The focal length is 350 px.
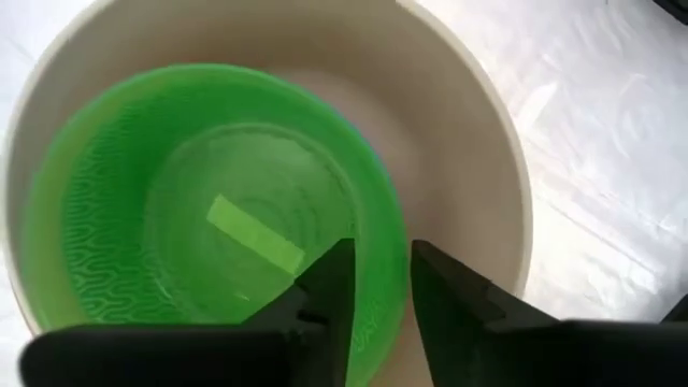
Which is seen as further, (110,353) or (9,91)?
(9,91)

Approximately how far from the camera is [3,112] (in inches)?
9.13

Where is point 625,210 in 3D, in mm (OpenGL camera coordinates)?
(168, -9, -206)

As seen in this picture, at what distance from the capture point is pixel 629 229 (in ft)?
0.68

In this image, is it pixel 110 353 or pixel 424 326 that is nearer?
pixel 110 353

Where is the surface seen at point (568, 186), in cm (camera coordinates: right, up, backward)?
(13.4, 0.5, -20.8)

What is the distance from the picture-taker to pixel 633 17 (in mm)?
198

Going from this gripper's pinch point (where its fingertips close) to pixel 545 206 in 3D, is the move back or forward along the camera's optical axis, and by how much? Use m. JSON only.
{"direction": "forward", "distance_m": 0.101}

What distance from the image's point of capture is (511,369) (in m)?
0.05

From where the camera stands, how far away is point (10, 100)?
231 millimetres

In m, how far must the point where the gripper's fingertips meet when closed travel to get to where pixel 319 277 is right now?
0.04

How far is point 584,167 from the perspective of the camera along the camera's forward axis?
20.6 centimetres

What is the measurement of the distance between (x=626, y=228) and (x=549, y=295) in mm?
60

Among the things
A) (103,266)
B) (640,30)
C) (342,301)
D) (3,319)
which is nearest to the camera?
(342,301)

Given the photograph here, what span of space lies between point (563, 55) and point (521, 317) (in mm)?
202

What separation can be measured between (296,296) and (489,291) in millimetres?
39

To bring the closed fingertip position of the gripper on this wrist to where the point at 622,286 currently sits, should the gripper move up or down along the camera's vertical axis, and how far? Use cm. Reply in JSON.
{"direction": "down", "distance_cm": 3.8}

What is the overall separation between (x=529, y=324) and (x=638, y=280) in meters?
0.21

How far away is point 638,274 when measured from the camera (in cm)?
21.0

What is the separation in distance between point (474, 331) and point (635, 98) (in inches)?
8.58

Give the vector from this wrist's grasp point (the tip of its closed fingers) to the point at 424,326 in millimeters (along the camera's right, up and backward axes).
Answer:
(10, -16, 19)

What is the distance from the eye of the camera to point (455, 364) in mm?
71

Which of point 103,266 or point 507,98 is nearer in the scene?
point 103,266

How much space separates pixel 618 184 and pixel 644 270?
0.06m

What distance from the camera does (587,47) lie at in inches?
7.94

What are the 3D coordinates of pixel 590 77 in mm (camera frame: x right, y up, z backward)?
(144, 69, -203)

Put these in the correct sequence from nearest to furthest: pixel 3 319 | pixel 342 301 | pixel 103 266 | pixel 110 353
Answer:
pixel 110 353
pixel 342 301
pixel 103 266
pixel 3 319
